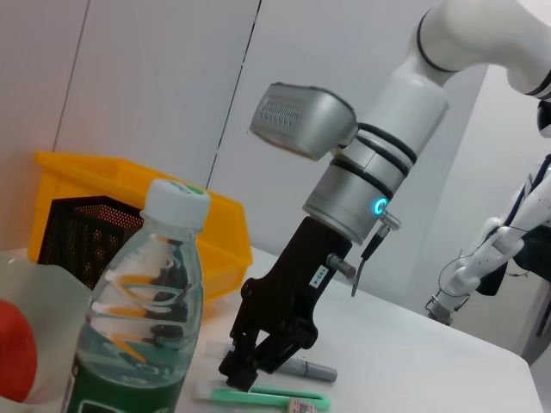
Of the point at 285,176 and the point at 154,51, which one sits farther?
the point at 285,176

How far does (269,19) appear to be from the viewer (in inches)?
35.70

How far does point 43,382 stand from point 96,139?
360 millimetres

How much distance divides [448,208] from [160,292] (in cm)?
228.0

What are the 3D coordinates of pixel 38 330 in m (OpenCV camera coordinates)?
(-0.175, 0.093, 0.402)

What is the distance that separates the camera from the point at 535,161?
2.244m

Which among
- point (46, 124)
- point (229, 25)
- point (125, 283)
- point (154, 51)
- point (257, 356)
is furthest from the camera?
point (229, 25)

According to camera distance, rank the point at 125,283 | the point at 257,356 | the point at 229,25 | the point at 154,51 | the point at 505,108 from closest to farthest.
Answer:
the point at 125,283 → the point at 257,356 → the point at 154,51 → the point at 229,25 → the point at 505,108

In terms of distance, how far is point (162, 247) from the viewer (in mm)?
258

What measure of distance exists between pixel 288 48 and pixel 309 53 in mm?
38

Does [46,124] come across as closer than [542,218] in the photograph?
Yes

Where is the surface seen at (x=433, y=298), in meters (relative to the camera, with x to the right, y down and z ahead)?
(0.628, 0.346, 2.022)

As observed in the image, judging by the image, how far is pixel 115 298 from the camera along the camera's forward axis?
254 millimetres

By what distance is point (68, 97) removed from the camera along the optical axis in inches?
23.21

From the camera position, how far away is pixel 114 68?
2.100ft

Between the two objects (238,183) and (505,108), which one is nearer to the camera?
(238,183)

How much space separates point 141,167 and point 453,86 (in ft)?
1.641

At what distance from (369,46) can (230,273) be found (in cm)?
49.1

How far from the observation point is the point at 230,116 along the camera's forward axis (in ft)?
3.096

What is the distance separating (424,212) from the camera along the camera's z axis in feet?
2.819

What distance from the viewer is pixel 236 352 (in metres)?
0.415

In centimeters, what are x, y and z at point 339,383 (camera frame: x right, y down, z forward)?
(6.8, 16.9, 51.0)

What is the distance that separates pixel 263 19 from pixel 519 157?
1.730 meters
